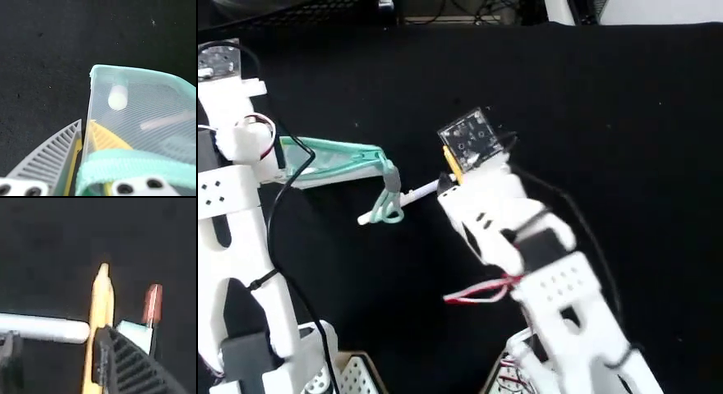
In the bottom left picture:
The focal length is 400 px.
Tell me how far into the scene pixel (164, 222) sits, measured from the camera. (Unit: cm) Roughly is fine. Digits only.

31

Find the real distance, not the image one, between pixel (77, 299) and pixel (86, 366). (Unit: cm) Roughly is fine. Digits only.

5

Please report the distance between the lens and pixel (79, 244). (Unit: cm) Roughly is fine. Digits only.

29

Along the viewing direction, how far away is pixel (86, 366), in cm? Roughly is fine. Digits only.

25

